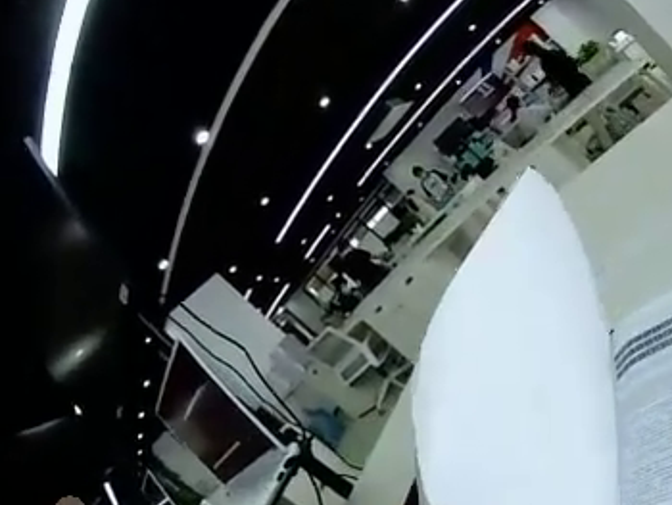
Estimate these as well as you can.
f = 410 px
In this photo, of the surface at (530, 135) and the surface at (442, 79), the more distant one is the surface at (442, 79).
As far as I can tell, the surface at (367, 409) is 339 cm from the camera.
Of the surface at (331, 413) and the surface at (400, 125), the one farther from the camera is the surface at (400, 125).
Depth comparison of the surface at (302, 262) and the surface at (471, 93): the farther is the surface at (302, 262).
The distance from the surface at (302, 262) to the surface at (471, 93) is 332 cm.
